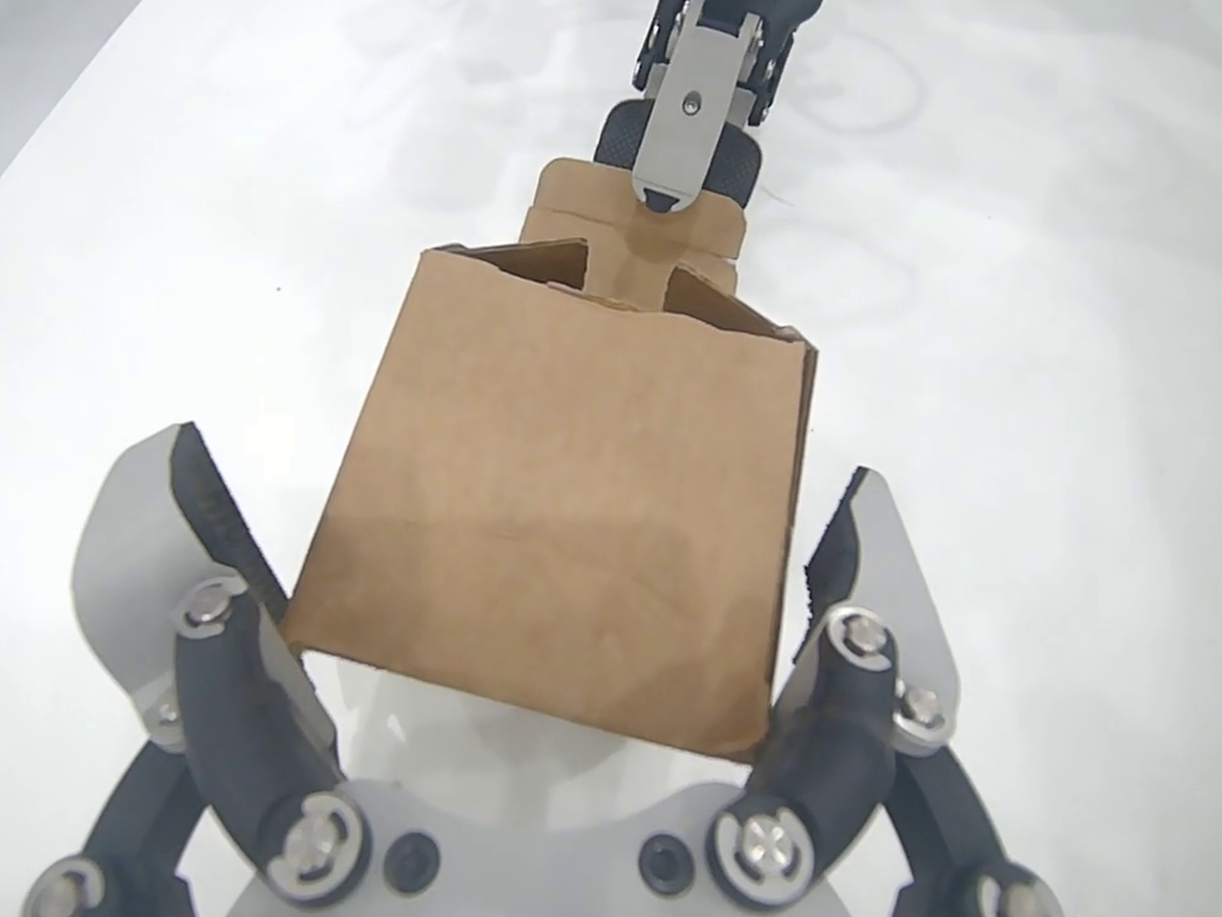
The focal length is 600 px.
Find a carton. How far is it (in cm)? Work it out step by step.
Location: (559, 523)
Opposite edges: (358, 422), (790, 537)
Apparent size = sqrt((790 - 358)**2 + (537 - 422)**2) = 447 px
Actual size ~ 7.9 cm
Distance = focal length * actual size / apparent size = 600 * 7.9 / 447 = 10.6 cm
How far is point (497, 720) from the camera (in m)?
0.164
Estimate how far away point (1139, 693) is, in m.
0.173
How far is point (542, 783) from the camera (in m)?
0.159
